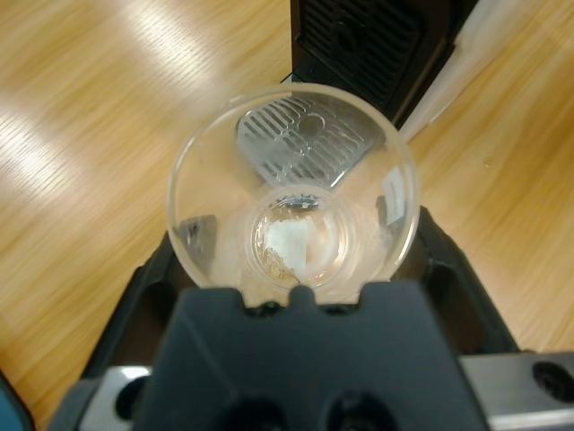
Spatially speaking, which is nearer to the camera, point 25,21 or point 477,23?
point 477,23

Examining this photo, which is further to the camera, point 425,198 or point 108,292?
point 425,198

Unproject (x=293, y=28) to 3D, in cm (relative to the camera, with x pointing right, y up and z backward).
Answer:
(0.0, 12.2, -15.8)

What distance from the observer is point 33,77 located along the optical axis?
0.22m

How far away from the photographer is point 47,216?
0.20m

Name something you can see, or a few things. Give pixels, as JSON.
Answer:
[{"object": "small pale sticker", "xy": [392, 189]}, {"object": "clear glass", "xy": [294, 192]}]

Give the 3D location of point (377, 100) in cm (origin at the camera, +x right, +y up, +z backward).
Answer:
(5.0, 7.9, -15.8)

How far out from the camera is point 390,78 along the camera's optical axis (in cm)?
13.8

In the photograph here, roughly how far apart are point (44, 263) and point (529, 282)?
1.172 feet

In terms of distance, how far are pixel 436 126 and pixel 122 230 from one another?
0.858ft

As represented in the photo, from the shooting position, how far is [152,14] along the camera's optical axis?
23.4 centimetres

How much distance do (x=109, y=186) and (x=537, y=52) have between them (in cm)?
39.8

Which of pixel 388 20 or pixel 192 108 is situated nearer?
pixel 388 20

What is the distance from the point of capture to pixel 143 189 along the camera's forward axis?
7.95 inches

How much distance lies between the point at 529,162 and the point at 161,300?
28.5 cm

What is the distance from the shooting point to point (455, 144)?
0.22 m

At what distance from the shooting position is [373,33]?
123 mm

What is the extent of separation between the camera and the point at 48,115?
0.21 m
